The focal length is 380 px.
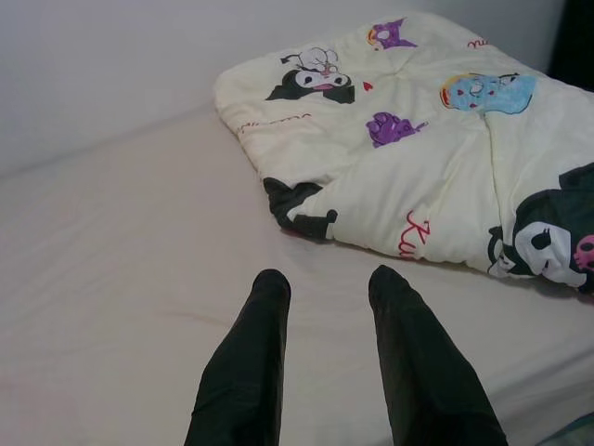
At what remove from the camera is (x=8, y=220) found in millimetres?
761

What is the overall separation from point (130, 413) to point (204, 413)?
45.0 centimetres

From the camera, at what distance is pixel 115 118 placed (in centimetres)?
88.7

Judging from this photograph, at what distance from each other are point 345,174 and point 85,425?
0.434 meters

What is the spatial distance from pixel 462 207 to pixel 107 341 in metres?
0.489

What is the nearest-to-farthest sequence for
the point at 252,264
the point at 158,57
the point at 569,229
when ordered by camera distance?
the point at 569,229, the point at 252,264, the point at 158,57

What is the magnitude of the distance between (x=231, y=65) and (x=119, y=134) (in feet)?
1.043

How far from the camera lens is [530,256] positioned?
0.412 metres

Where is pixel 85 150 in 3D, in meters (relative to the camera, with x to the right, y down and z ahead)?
(-0.522, -0.172, 0.900)

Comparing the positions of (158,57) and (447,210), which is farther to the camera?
(158,57)

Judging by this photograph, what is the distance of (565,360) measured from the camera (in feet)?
1.331

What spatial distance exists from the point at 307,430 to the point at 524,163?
39.1cm

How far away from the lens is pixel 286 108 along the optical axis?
75.5 cm

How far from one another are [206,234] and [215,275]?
0.091 m

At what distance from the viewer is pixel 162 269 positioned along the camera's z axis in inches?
22.78

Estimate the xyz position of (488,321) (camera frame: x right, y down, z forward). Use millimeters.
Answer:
(212, 114, 435)

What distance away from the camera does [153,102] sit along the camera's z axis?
0.893 m

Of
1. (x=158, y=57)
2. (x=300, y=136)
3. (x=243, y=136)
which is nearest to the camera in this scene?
(x=300, y=136)

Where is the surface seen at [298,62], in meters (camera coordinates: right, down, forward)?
(-0.012, -0.363, 0.860)

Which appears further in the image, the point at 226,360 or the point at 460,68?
the point at 460,68

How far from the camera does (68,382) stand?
18.46 inches

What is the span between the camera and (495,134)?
49.8 centimetres

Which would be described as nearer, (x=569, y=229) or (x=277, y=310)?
(x=277, y=310)
